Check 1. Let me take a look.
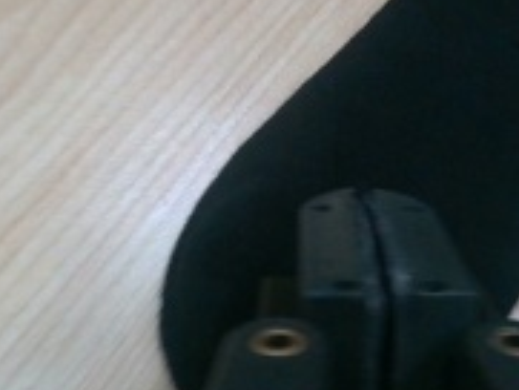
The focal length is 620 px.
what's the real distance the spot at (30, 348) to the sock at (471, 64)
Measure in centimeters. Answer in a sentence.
A straight line from the spot at (30, 348) to the sock at (471, 64) would be 14.3 cm long.

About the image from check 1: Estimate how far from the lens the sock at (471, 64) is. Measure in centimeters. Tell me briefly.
The sock at (471, 64) sits 18.5 cm from the camera.

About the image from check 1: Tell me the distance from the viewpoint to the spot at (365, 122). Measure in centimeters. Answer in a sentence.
The spot at (365, 122) has a depth from the camera of 17.1 cm.

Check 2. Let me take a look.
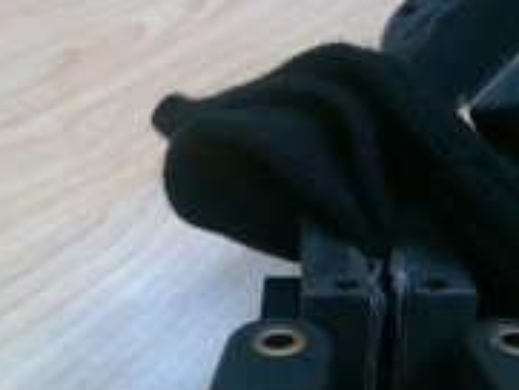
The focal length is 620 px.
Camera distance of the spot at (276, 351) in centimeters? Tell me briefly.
The spot at (276, 351) is at a depth of 7.1 cm.

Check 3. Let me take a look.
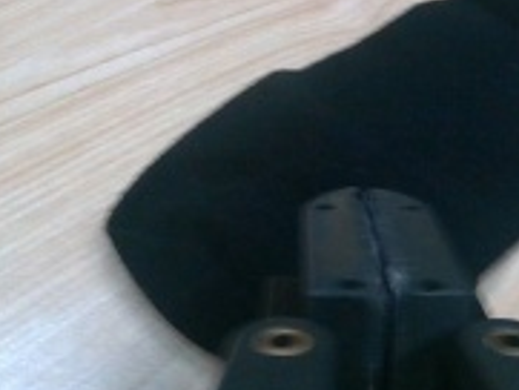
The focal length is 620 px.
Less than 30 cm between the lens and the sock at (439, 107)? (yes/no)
yes

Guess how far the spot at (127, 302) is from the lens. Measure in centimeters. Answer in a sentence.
In camera coordinates, the spot at (127, 302) has a depth of 15.2 cm.

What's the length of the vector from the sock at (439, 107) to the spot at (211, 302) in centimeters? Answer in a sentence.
From the sock at (439, 107) to the spot at (211, 302) it is 9.5 cm.

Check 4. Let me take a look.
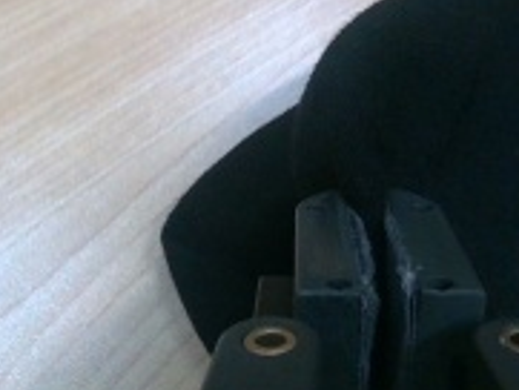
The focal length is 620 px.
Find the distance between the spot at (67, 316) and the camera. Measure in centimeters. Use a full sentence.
The camera's distance to the spot at (67, 316) comes out to 14.4 cm.

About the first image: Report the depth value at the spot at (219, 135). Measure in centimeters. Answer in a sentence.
The spot at (219, 135) appears at a camera distance of 17.1 cm.

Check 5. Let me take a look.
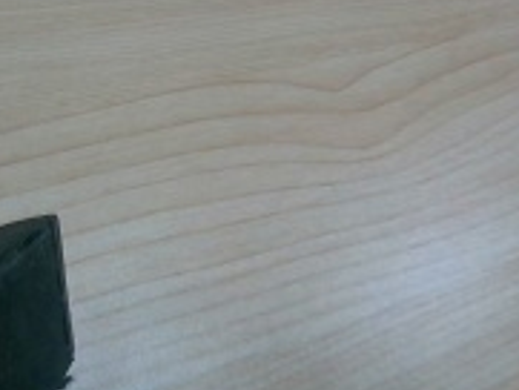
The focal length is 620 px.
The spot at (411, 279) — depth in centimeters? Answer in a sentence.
Seen from the camera, the spot at (411, 279) lies at a depth of 14.9 cm.

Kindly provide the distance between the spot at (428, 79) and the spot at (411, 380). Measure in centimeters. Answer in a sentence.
The actual distance between the spot at (428, 79) and the spot at (411, 380) is close to 10.7 cm.

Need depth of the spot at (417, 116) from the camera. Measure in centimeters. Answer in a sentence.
In camera coordinates, the spot at (417, 116) has a depth of 18.9 cm.

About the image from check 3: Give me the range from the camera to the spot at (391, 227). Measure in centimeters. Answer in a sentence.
The camera sees the spot at (391, 227) at a depth of 9.2 cm.

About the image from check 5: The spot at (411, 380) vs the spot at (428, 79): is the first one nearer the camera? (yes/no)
yes

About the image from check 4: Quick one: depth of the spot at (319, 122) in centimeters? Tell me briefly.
The scene depth at the spot at (319, 122) is 11.7 cm.

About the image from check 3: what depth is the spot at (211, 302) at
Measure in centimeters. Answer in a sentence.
Seen from the camera, the spot at (211, 302) lies at a depth of 14.4 cm.

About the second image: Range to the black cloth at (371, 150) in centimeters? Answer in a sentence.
The scene depth at the black cloth at (371, 150) is 9.1 cm.

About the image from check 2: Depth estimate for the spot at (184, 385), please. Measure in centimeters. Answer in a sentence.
Looking through the camera, the spot at (184, 385) is about 18.3 cm away.

